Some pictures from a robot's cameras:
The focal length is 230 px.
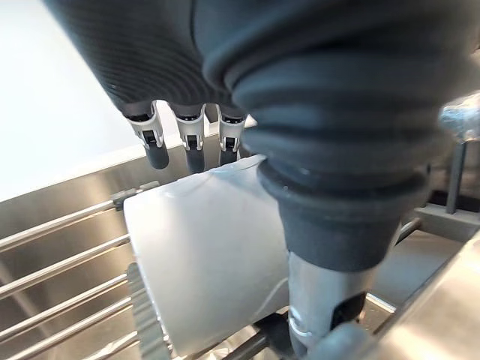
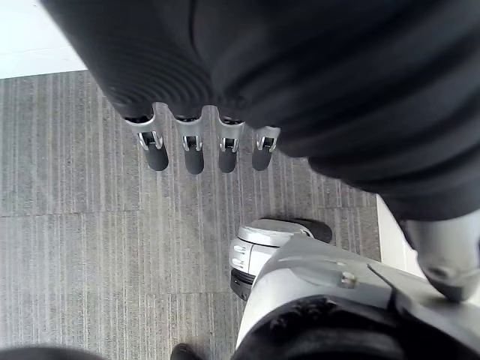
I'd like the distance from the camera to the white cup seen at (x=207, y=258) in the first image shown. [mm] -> About 83 mm from the camera.
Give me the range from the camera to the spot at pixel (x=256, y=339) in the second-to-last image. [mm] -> 92 mm.
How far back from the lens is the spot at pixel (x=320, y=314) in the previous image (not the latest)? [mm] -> About 75 mm.
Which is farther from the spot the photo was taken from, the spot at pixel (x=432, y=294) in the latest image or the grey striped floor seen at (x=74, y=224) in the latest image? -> The grey striped floor seen at (x=74, y=224) in the latest image is the farther one.
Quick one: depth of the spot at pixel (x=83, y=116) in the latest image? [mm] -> Its depth is about 568 mm.
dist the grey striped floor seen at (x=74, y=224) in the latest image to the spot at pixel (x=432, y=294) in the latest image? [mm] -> About 672 mm.
